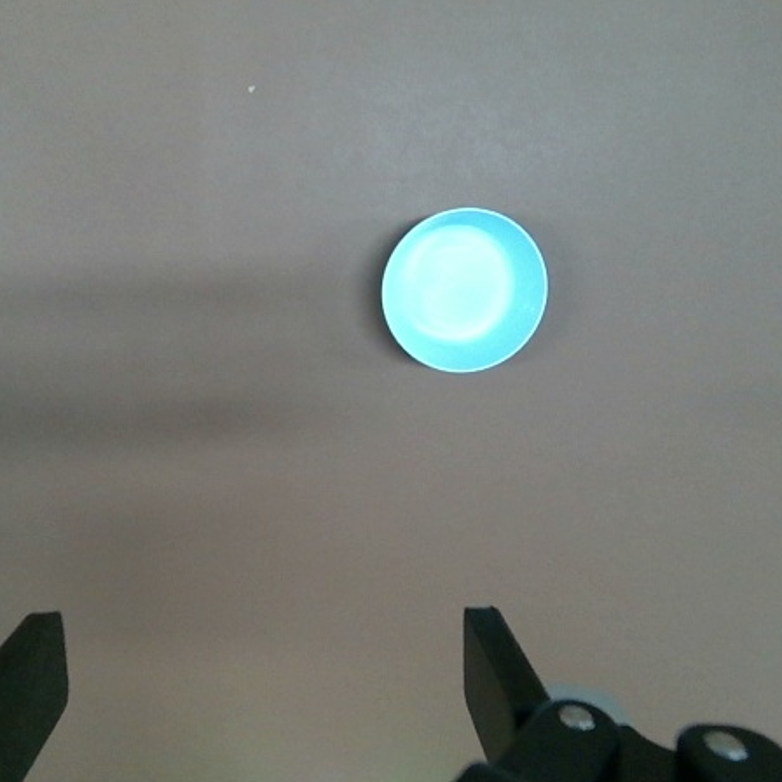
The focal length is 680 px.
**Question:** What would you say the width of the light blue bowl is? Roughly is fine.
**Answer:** ~0.12 m.

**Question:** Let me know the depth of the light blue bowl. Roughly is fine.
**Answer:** ~0.52 m.

